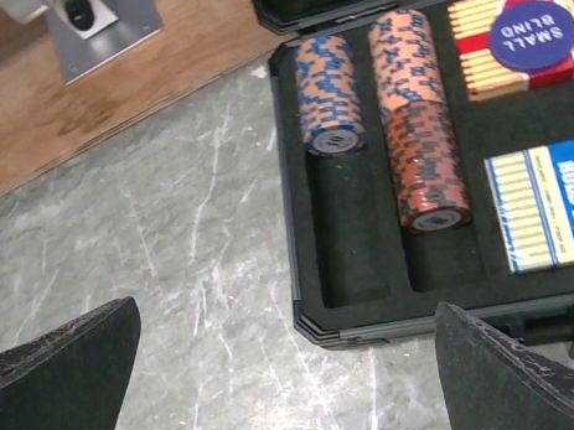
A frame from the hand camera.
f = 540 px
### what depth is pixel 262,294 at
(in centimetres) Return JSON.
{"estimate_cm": 38.7}

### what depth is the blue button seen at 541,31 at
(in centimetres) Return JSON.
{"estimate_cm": 30.5}

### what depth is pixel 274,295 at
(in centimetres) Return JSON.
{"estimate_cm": 38.4}

